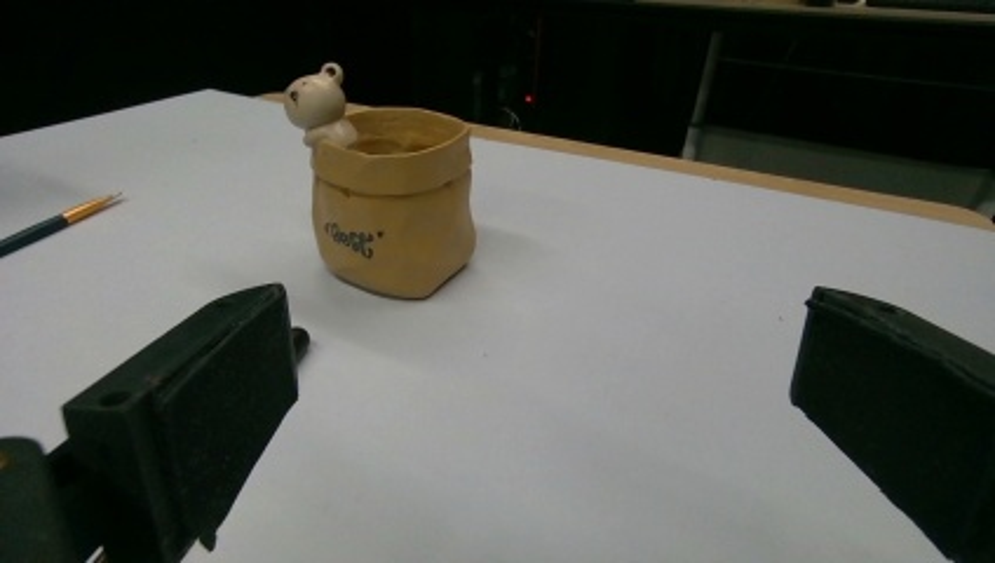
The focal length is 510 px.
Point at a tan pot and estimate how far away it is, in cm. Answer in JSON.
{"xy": [393, 205], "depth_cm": 22.8}
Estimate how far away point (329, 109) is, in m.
0.23
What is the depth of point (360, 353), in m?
0.23
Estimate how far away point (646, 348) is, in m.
0.23
